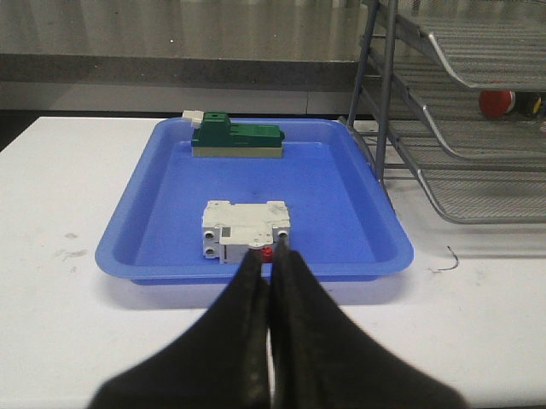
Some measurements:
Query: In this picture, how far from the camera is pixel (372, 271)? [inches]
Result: The camera is 13.0 in from pixel (372, 271).
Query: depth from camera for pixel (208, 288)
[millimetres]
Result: I'd say 344 mm.
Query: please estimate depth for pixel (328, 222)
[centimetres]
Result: The camera is 42.8 cm from pixel (328, 222).
